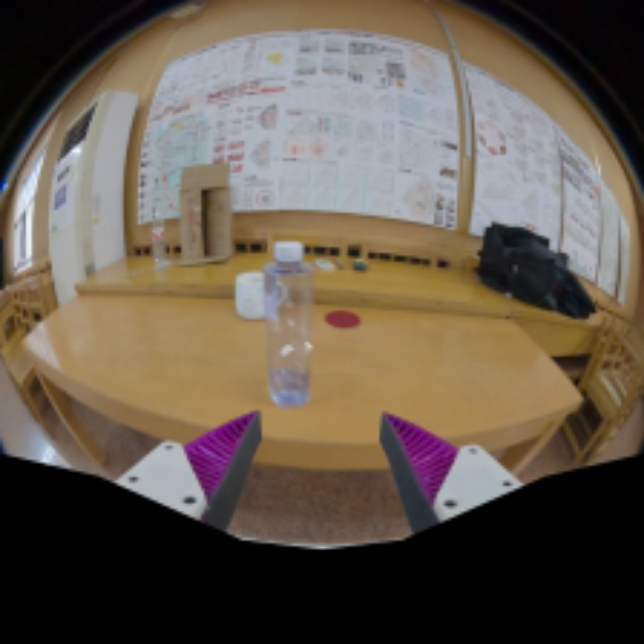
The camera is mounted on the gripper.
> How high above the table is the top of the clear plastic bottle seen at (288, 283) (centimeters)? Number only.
22.7
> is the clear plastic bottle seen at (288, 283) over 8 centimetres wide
No
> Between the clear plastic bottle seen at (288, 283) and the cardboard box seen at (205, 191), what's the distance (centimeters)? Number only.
87.2
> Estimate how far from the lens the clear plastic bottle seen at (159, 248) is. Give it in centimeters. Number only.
89.3
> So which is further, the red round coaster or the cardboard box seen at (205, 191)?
cardboard box
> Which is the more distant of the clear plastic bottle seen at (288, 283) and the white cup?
white cup
